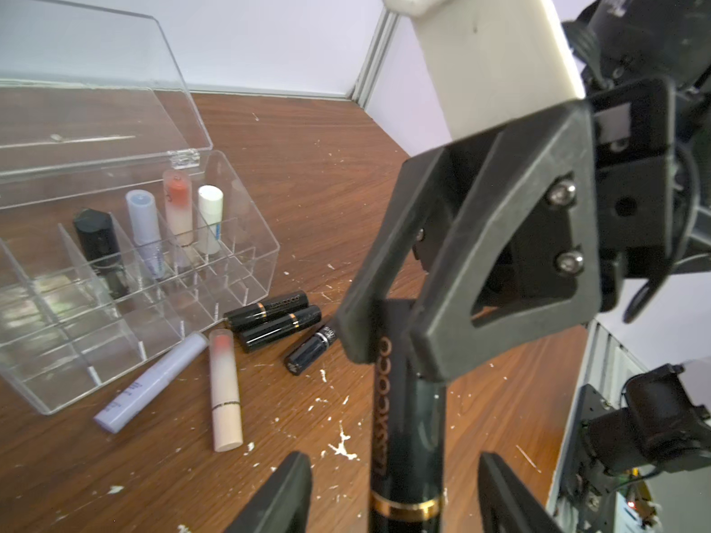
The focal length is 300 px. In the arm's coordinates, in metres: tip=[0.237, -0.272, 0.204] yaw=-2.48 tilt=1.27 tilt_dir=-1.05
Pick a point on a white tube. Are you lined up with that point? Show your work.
White tube: at (156, 378)
Spot straight below the gripper: (390, 458)
Error right in the image ≈ -0.114 m
Error up in the image ≈ 0.081 m
Image right, in the arm's axes = (cos(yaw), sin(yaw)) = (cos(-2.48), sin(-2.48)) = (-0.789, -0.614)
Image up, in the arm's axes = (-sin(yaw), cos(yaw)) = (0.614, -0.789)
Move = error right × image right + error up × image up = -0.114 × (-0.789, -0.614) + 0.081 × (0.614, -0.789) = (0.140, 0.006) m
Goal = tip + move = (0.237, -0.272) + (0.140, 0.006) = (0.377, -0.266) m
Distance to move = √(0.140² + 0.006²) = 0.140 m
Lined up (within 0.02 m)? 0.140 ≥ 0.02, so no
